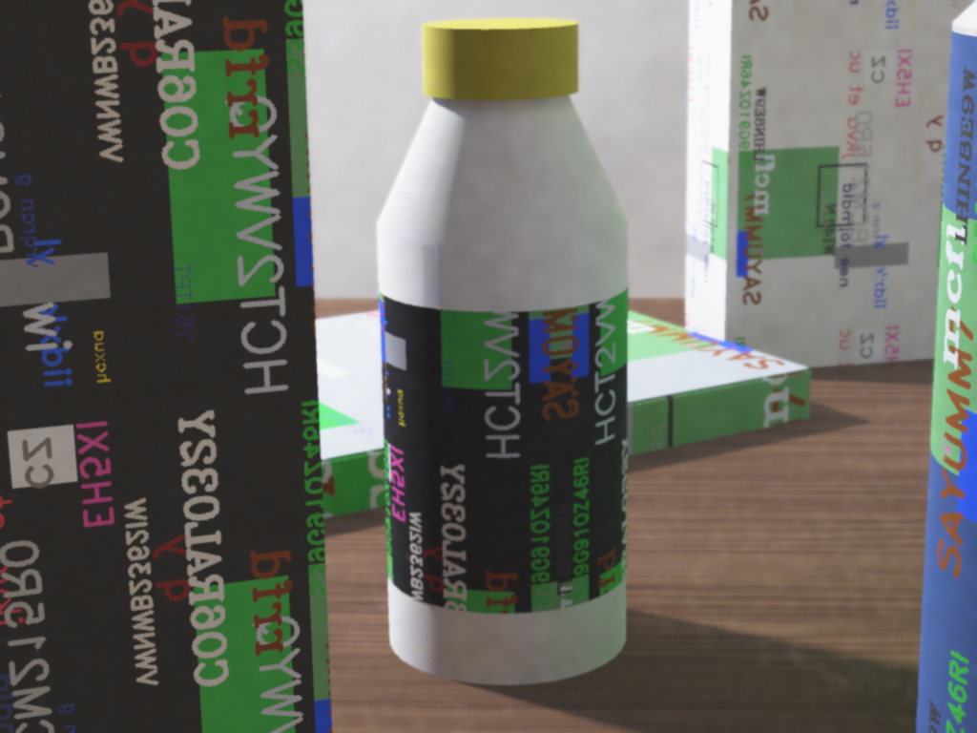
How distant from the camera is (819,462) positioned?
48.1 centimetres

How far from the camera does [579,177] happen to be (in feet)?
1.093

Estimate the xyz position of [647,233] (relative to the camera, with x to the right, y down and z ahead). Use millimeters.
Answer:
(73, -61, 813)

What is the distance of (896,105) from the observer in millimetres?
560

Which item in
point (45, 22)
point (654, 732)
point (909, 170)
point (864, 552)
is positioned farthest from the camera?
point (909, 170)

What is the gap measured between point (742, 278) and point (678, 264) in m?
0.254

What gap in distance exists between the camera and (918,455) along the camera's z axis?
1.594 ft

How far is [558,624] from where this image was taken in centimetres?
34.6

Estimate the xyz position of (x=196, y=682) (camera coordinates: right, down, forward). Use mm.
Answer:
(-34, 37, 205)

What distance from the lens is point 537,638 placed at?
34.5 cm

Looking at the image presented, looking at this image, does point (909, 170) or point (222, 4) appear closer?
point (222, 4)

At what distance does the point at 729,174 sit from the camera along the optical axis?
0.553m

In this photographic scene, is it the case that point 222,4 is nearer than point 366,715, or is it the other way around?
point 222,4

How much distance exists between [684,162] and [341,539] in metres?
0.418

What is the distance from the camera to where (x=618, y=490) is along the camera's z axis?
35.2 centimetres

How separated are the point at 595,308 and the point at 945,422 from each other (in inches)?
3.36

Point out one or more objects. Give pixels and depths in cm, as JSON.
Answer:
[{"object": "bottle", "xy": [504, 367], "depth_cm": 33.1}]

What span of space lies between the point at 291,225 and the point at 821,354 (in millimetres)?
401
